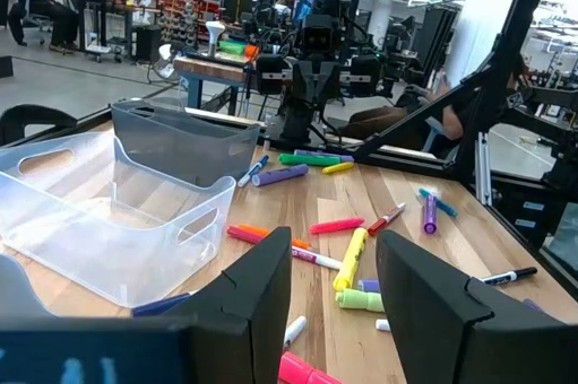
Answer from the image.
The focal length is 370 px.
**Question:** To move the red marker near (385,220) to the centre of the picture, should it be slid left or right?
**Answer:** left

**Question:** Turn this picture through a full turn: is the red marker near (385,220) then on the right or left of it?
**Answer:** right

